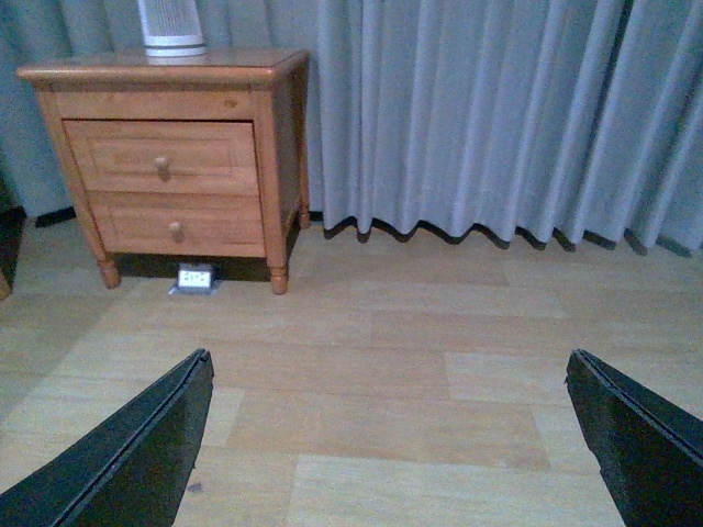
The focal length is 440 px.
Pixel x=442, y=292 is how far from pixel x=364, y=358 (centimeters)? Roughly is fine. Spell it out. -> thirty-one centimetres
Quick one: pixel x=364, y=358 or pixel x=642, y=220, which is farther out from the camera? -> pixel x=642, y=220
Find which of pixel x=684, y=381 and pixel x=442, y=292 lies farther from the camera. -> pixel x=442, y=292
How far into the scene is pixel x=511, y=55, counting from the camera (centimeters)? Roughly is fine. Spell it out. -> one hundred three centimetres
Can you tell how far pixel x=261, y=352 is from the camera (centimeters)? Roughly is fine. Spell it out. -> eighty-nine centimetres
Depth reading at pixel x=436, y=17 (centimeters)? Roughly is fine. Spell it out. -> ninety-eight centimetres
